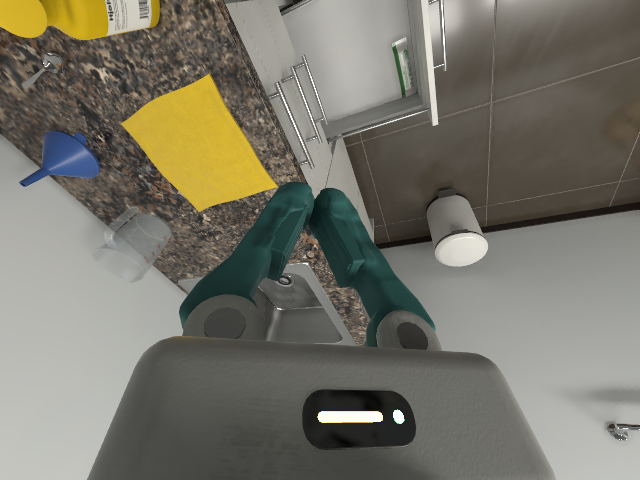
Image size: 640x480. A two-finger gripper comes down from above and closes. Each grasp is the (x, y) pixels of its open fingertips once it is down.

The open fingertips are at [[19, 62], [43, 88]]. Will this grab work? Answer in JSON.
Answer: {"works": false, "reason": "slips"}

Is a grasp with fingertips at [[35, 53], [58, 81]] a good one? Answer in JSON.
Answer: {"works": true}

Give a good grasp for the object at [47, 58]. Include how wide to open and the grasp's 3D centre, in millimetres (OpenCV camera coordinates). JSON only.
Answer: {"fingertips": [[32, 55], [53, 77]], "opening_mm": 36, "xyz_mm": [-500, -312, 475]}

